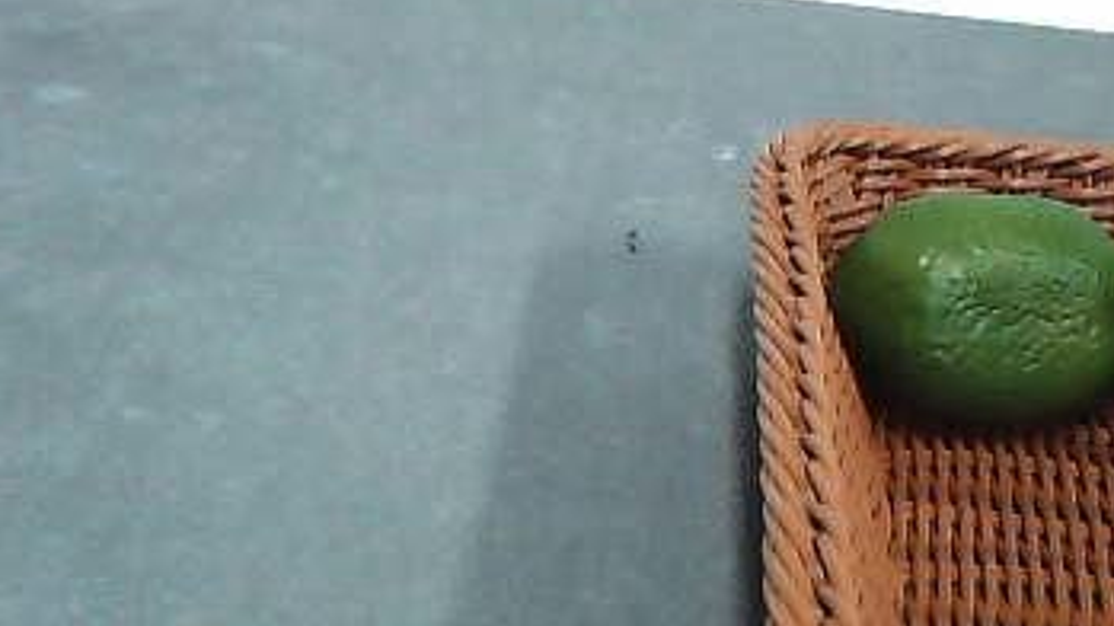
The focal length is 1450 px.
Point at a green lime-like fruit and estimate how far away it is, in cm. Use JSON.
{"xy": [994, 311], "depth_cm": 34.1}
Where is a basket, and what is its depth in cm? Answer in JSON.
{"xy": [943, 560], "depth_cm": 32.4}
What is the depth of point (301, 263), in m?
0.436
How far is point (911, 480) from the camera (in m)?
0.349
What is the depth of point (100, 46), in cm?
57.0
